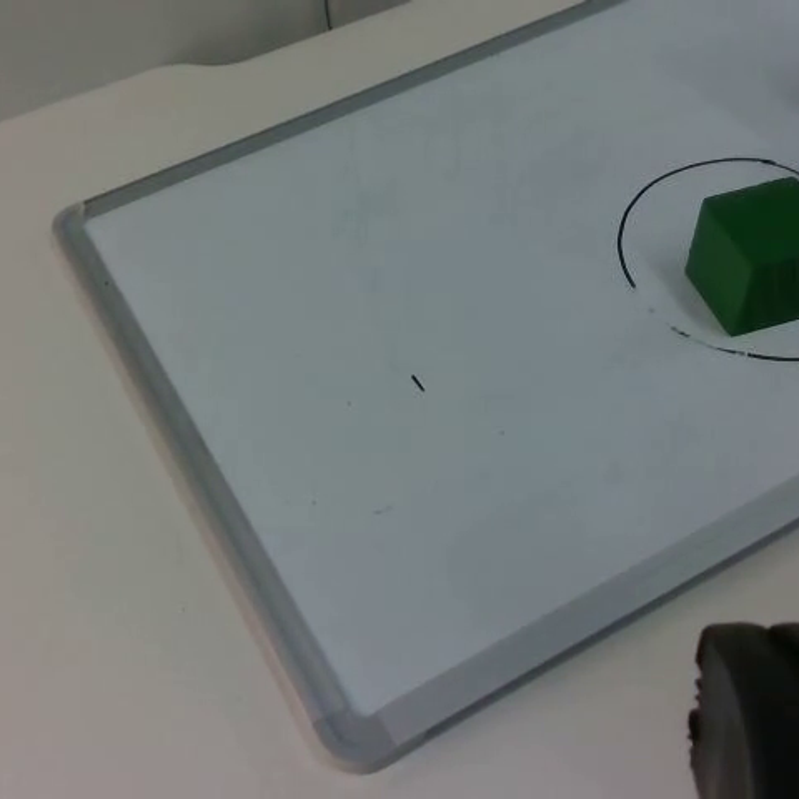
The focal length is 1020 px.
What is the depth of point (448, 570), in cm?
44.1
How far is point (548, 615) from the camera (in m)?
0.423
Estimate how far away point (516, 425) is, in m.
0.488
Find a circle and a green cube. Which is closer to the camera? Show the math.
Circle: pixel (655, 232), depth ≈ 56.3 cm
Green cube: pixel (769, 248), depth ≈ 47.4 cm
Comparison: 47.4 < 56.3
Closer: green cube
